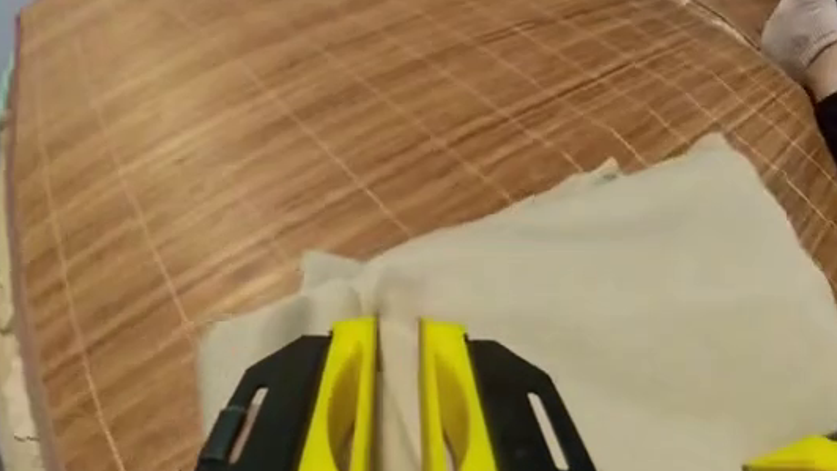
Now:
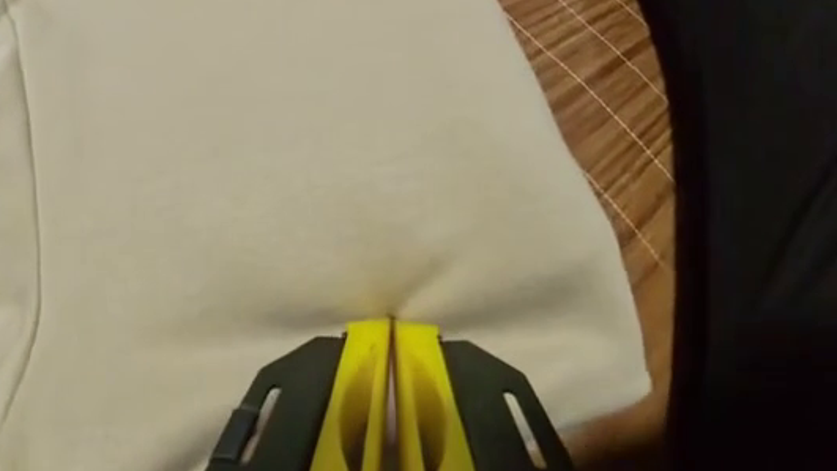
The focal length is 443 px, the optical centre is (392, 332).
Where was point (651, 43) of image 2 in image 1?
out of view
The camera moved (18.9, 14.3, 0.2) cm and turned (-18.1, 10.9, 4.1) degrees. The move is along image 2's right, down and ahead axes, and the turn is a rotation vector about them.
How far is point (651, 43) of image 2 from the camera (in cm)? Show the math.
Same point in image 1: out of view, so can't triangulate
Estimated depth ≈ 32.5 cm
